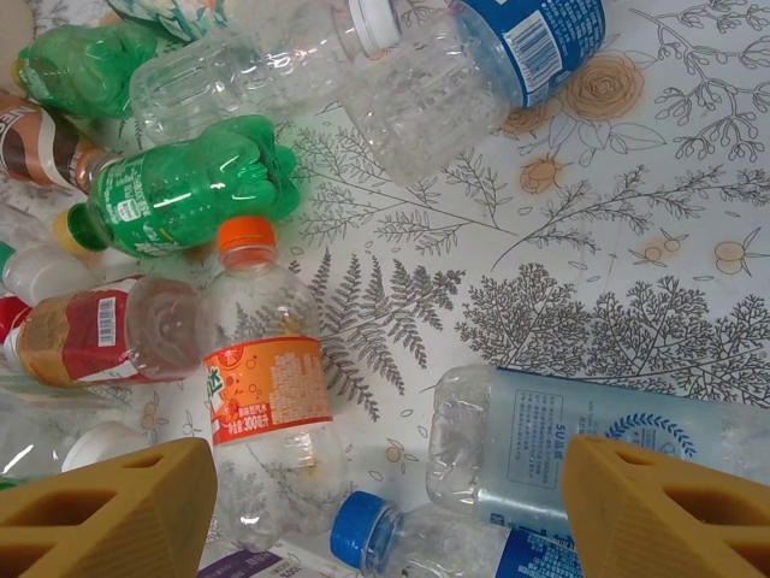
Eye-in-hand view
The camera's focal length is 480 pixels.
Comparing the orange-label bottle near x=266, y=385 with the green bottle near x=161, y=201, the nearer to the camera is the orange-label bottle.
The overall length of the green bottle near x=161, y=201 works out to 0.159 meters.
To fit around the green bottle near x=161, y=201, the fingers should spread 0.056 meters.
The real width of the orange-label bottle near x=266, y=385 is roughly 0.053 meters.
